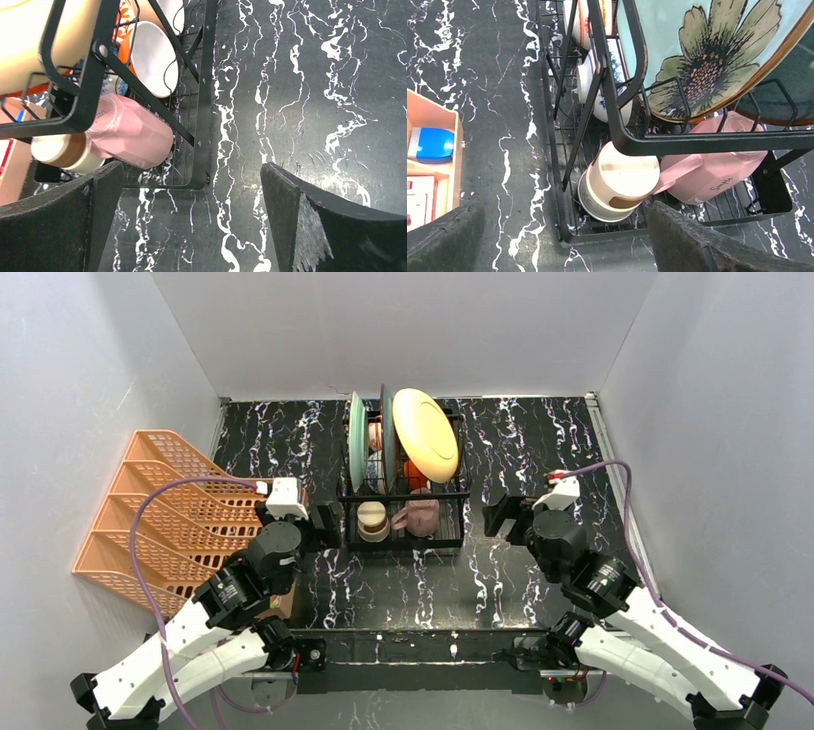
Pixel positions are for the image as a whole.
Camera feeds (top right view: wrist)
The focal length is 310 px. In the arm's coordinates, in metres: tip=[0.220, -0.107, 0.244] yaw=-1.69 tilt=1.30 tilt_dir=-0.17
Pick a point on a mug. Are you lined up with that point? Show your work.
Mug: at (707, 173)
Where the gripper would land, going straight down: (538, 265)
Offset right in the picture ~ 0.171 m
Offset up in the picture ~ 0.084 m
Picture right, in the arm's axes = (cos(yaw), sin(yaw)) = (cos(-1.69), sin(-1.69)) = (-0.119, -0.993)
Picture up, in the arm's axes = (-sin(yaw), cos(yaw)) = (0.993, -0.119)
Move = offset right * picture right + offset up * picture up = 0.171 * (-0.119, -0.993) + 0.084 * (0.993, -0.119) = (0.063, -0.180) m
New position = tip + move = (0.220, -0.107) + (0.063, -0.180) = (0.283, -0.287) m
Distance to move = sqrt(0.063**2 + (-0.180)**2) = 0.191 m
Lined up (within 0.02 m)? 0.191 >= 0.02, so no
